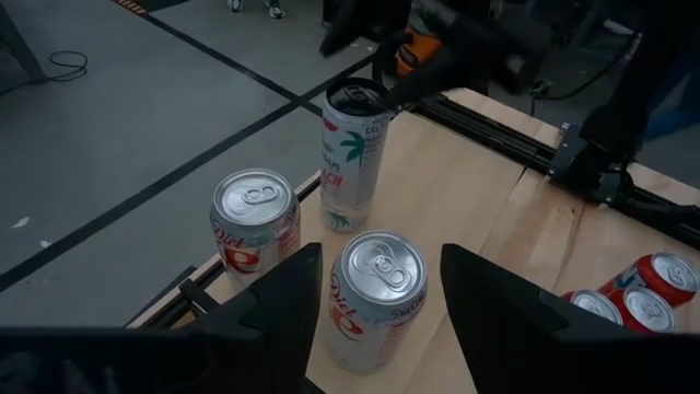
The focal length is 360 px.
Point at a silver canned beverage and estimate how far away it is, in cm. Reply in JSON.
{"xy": [377, 294], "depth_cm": 21.0}
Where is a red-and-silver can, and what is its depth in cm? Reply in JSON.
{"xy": [642, 305], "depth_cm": 39.3}
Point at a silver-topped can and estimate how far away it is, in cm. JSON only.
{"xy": [356, 118], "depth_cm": 26.7}
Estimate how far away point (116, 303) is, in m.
1.27
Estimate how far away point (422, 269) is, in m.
0.23
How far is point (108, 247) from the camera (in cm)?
141.2
